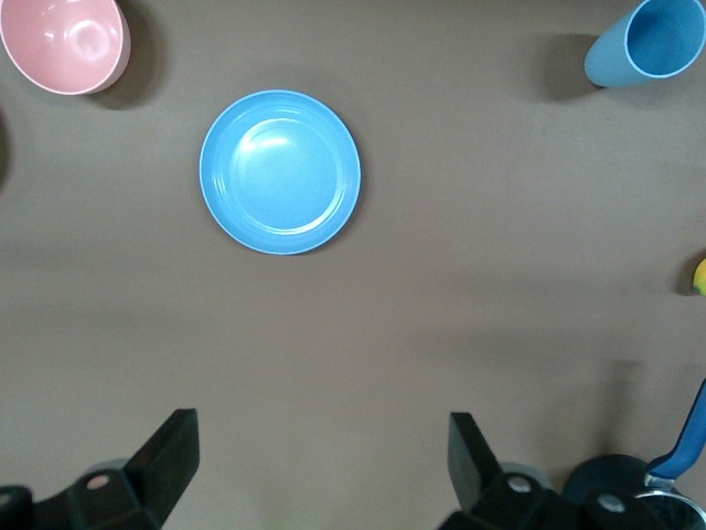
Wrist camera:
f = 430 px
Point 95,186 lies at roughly 55 cm from the camera.
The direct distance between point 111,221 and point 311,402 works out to 37 cm.
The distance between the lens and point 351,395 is 61 cm.
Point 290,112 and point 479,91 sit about 23 cm from each other.
